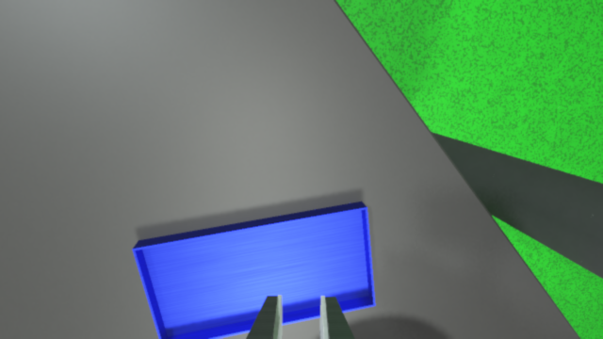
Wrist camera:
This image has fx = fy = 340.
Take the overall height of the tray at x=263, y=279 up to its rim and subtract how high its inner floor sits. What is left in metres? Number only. 0.012
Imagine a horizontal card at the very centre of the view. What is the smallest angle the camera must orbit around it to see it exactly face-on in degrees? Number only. 17
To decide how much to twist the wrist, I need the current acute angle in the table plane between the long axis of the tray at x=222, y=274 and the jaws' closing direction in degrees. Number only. 8
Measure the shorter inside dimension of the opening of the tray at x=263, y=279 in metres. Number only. 0.086
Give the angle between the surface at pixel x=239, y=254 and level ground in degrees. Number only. 0
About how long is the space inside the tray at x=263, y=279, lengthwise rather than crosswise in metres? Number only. 0.170
